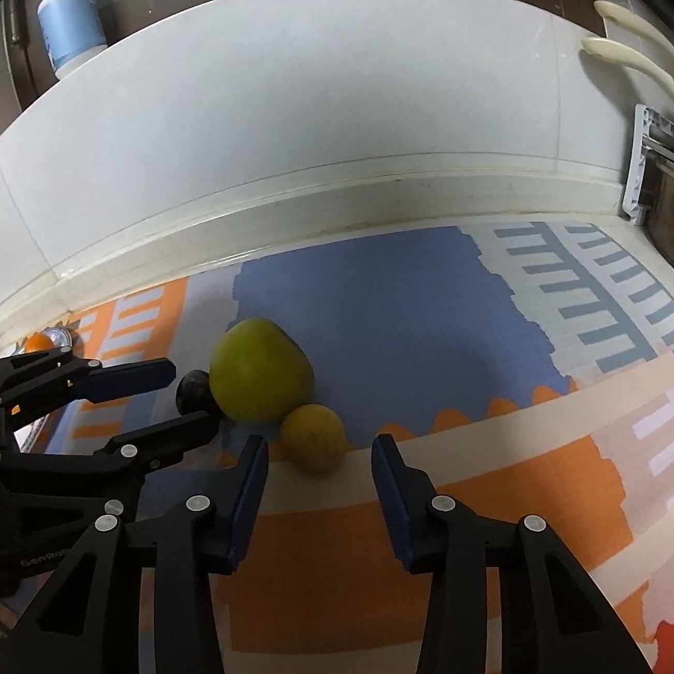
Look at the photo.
Find the true width of the small orange at pixel (313, 437). Use centimetres. A rough figure will do.
Answer: 3 centimetres
Work out how far the small orange at pixel (313, 437) is from the camera's viewpoint.
A. 20 centimetres
B. 12 centimetres
Answer: B
